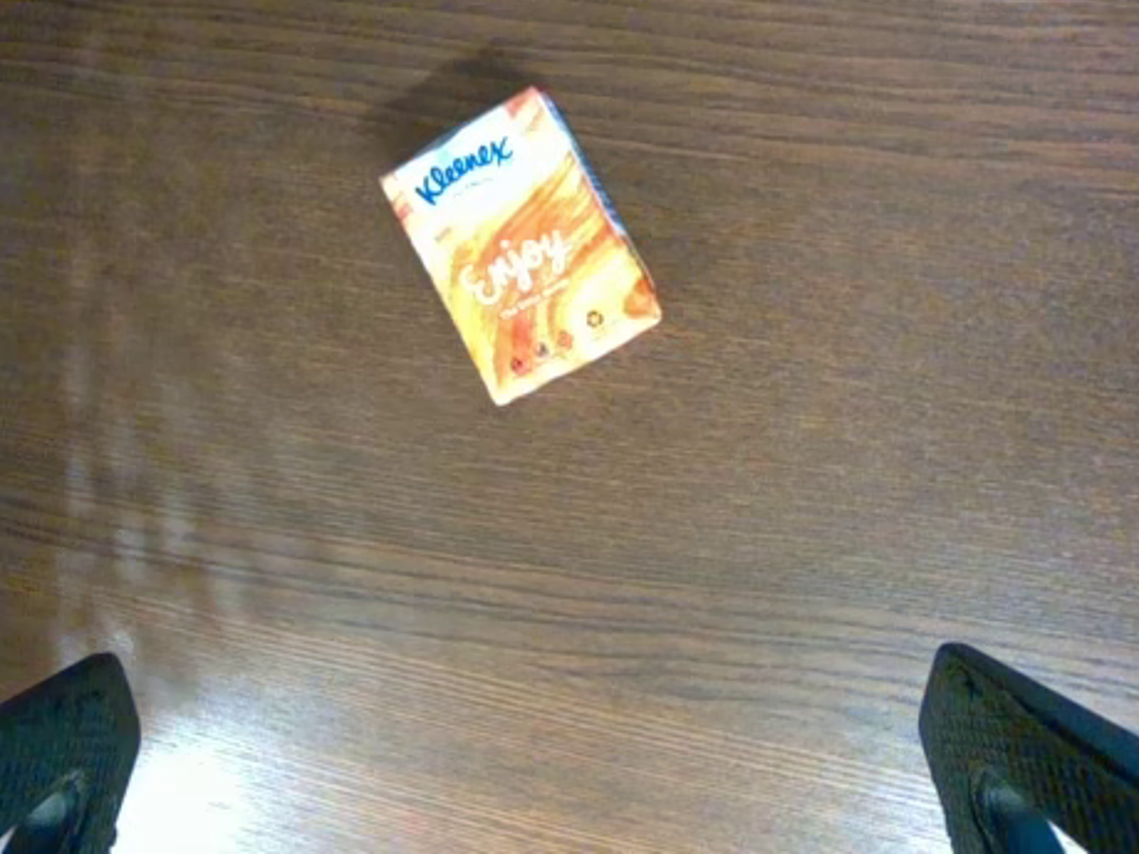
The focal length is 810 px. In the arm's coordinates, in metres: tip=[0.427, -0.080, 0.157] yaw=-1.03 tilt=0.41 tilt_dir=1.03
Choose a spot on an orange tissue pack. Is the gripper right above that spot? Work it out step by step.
Orange tissue pack: pixel (521, 243)
Spot straight below the gripper: (634, 467)
Error right in the picture ≈ -0.031 m
Error up in the picture ≈ 0.067 m
Picture right, in the arm's axes = (cos(yaw), sin(yaw)) = (cos(-1.03), sin(-1.03)) = (0.515, -0.857)
Picture up, in the arm's axes = (-sin(yaw), cos(yaw)) = (0.857, 0.515)
Move = error right × picture right + error up × picture up = -0.031 × (0.515, -0.857) + 0.067 × (0.857, 0.515) = (0.041, 0.061) m
New position = tip + move = (0.427, -0.080) + (0.041, 0.061) = (0.468, -0.019) m
Distance to move = √(0.041² + 0.061²) = 0.073 m
Lined up (within 0.02 m)? 0.073 ≥ 0.02, so no
